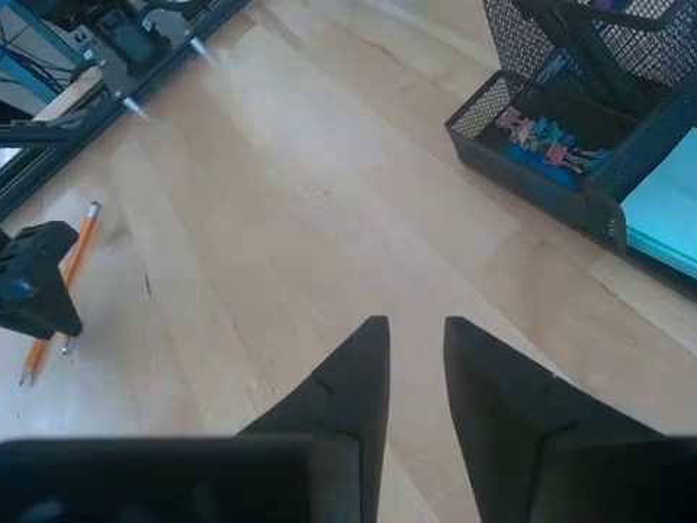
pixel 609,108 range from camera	0.24 m.
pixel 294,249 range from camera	0.35 m.
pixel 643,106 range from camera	0.23 m.
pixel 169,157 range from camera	0.50 m.
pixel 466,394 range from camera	0.09 m.
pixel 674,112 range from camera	0.23 m.
